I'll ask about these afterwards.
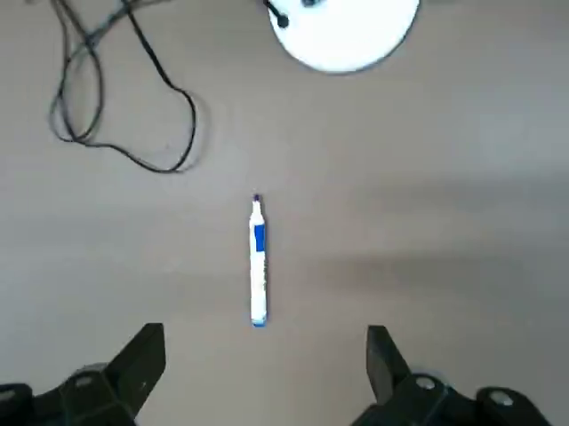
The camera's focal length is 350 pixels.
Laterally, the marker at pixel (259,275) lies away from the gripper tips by 2.3 centimetres left.
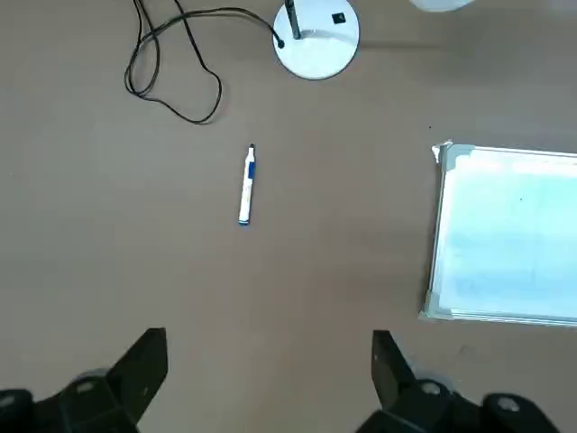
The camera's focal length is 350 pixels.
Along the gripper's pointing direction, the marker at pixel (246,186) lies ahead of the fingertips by 44.0 centimetres.
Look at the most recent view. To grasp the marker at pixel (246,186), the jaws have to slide left.
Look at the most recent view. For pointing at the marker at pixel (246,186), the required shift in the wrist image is up.
